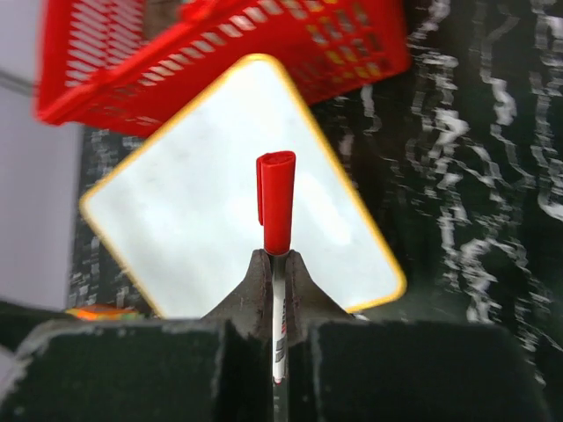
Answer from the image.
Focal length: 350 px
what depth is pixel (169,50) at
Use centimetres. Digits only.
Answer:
31.5
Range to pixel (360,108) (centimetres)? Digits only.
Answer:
44.8
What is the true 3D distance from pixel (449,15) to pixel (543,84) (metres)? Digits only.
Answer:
0.138
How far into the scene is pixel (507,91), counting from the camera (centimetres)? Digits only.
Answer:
35.6
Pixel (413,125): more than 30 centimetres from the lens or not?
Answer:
yes
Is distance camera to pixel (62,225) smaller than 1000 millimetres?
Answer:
yes
